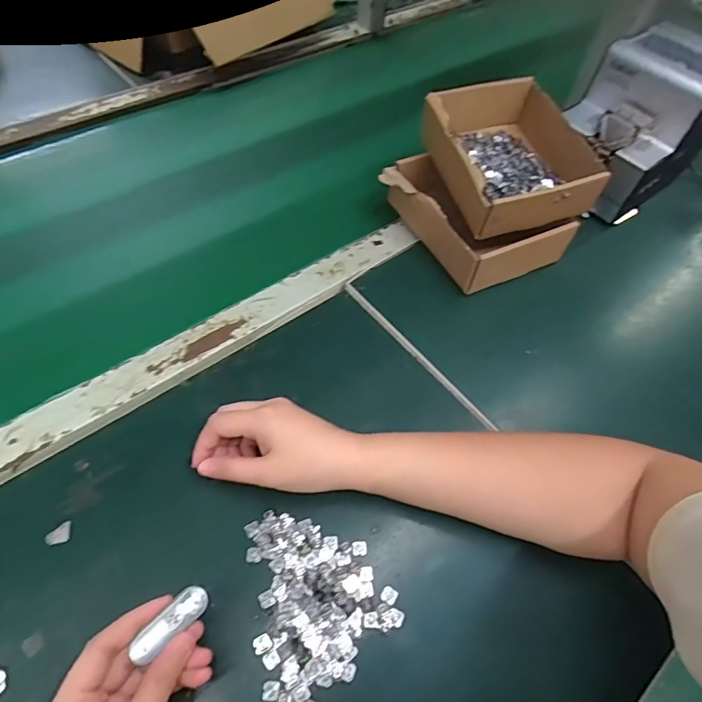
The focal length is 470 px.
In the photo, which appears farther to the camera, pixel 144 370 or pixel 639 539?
pixel 144 370

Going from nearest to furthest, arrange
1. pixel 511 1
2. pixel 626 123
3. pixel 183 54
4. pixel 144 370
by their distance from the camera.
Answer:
1. pixel 144 370
2. pixel 626 123
3. pixel 183 54
4. pixel 511 1

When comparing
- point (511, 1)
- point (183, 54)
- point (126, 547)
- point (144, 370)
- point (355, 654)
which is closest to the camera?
point (355, 654)

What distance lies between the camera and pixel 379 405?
44.3cm

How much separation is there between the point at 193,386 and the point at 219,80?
56.0 cm

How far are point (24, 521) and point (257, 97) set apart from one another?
645mm

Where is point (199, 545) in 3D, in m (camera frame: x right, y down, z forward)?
(-0.113, 0.145, 0.351)

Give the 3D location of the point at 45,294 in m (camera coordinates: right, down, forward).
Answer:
(-0.339, -0.062, 0.524)

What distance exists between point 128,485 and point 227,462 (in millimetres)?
87

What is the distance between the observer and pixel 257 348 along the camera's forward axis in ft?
1.478

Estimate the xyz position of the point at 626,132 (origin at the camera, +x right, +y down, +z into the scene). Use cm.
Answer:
(29.4, -23.4, 50.4)

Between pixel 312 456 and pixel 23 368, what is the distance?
1.199ft

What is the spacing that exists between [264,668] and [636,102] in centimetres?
64.1

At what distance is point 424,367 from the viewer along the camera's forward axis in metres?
0.447

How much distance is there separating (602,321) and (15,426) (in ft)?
2.607

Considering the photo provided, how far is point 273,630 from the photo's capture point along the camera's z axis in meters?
0.320

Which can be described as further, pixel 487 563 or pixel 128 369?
pixel 128 369

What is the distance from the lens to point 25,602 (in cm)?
32.3

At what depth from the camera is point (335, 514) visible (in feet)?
1.200

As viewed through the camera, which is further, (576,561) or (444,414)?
(444,414)

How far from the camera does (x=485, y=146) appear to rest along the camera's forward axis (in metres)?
0.533

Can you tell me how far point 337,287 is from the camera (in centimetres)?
49.6

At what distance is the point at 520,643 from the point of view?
317 mm
